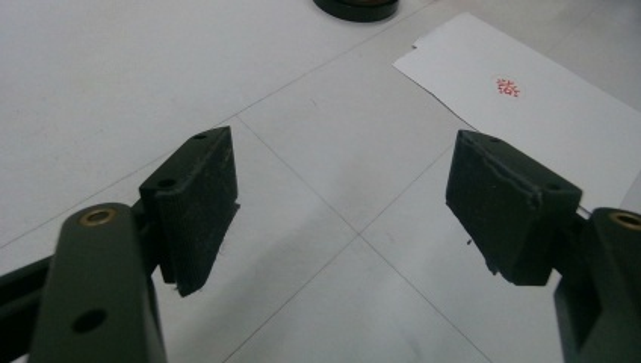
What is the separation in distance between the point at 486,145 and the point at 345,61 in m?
0.135

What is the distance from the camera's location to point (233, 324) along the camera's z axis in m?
0.121

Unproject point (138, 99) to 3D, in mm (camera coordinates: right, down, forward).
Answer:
(-96, -44, 173)

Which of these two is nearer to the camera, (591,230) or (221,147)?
(591,230)

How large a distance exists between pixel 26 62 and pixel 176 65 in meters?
0.078

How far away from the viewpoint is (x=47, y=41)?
7.40 inches

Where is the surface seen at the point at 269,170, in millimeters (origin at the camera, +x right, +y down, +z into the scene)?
(-24, -5, 159)

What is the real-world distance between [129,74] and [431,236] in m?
0.182

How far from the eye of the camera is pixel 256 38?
21.1 centimetres

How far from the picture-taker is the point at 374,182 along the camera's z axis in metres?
0.162

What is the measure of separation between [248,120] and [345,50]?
0.086 meters

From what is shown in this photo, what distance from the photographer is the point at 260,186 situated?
15.4 centimetres

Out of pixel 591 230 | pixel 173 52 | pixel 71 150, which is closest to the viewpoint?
pixel 591 230

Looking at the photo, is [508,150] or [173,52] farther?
[173,52]

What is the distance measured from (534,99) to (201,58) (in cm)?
21.1

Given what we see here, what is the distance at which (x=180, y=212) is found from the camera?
0.075 meters

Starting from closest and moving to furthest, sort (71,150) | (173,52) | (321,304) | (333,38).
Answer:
1. (321,304)
2. (71,150)
3. (173,52)
4. (333,38)

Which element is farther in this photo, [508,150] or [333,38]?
[333,38]

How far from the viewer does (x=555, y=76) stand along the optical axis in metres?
0.225

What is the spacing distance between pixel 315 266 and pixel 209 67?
13.3cm

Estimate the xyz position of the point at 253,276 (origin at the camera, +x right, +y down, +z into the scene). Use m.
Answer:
(-0.026, 0.038, 0.131)

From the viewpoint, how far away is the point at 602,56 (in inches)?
9.60

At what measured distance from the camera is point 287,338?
0.121 m
